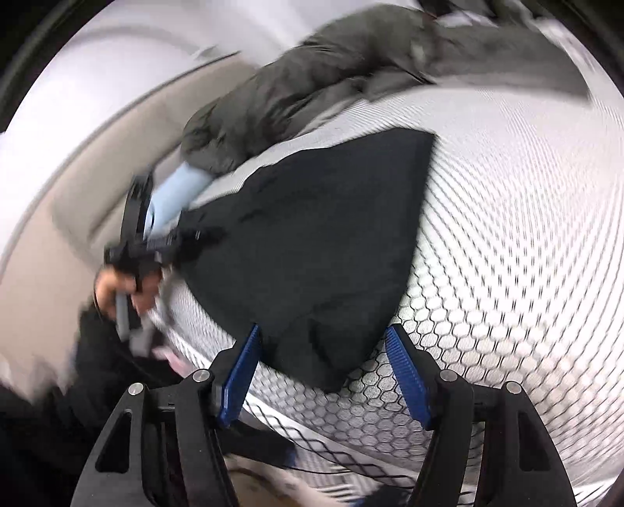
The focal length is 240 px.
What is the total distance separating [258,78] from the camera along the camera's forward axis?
0.631 m

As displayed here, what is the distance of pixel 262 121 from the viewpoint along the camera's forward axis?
2.293 ft

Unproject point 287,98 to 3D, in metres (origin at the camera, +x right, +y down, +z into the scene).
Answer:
(-0.105, -0.563, 0.659)

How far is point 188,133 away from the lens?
2.764 ft

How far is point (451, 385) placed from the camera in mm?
59

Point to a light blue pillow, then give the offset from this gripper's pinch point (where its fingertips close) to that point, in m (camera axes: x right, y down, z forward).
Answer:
[176, 195], offset (-0.602, -0.332, 0.718)

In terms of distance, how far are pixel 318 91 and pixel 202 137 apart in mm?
543

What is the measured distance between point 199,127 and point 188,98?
768 millimetres

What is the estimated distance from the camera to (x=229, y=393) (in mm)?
64

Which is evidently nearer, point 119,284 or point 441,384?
point 441,384

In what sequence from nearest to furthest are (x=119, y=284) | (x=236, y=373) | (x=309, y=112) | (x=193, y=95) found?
1. (x=236, y=373)
2. (x=119, y=284)
3. (x=309, y=112)
4. (x=193, y=95)

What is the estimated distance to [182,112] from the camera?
1.182 m

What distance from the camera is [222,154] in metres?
0.829

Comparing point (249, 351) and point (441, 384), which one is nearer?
point (441, 384)

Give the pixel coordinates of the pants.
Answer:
(312, 242)

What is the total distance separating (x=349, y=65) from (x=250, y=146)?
1.520ft

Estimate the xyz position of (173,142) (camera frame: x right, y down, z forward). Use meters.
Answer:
(-0.939, -0.795, 1.182)

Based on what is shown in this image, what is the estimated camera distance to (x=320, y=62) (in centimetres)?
58.1

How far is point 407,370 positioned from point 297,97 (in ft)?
2.805
